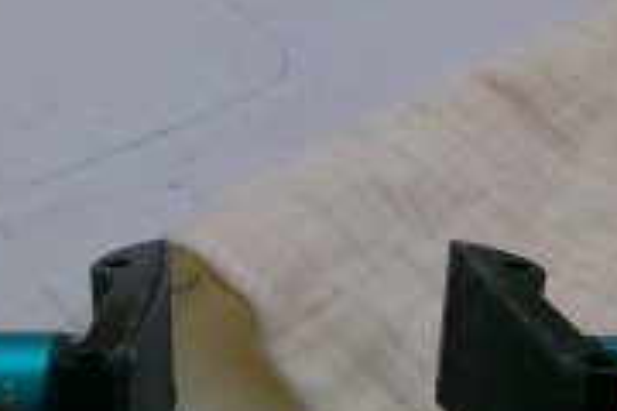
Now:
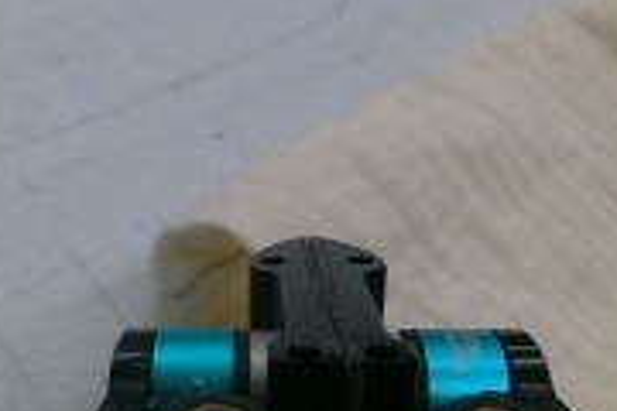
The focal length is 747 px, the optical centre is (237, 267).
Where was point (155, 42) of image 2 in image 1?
[114, 106]
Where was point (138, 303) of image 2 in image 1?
hidden
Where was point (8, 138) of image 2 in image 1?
out of view
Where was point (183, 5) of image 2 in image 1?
[138, 74]
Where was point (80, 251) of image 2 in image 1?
[52, 285]
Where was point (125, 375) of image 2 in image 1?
on the gripper
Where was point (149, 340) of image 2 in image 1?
on the gripper
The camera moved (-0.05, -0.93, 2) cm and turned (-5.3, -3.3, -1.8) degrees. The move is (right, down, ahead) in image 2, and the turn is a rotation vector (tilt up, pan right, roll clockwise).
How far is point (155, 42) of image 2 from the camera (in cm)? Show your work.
In image 1: (114, 106)
Lens distortion: small
With the camera's turn undone = (114, 106) rotated by (5.3, 3.3, 1.8) degrees = (162, 30)
Shift in y = 30 - 42 = -12 px
Pixels from centre = 30 - 267 = -237 px
Depth = (focal length * move down - pixels from centre * move ahead) / shift = (747 * (-0.93) - (-237) * 2) / (-12) = (-694.71 - (-474)) / (-12) = -220.71 / (-12) = 18.4 cm
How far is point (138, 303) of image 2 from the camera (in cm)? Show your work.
In image 1: hidden, so can't triangulate
Depth by eye: about 13.6 cm
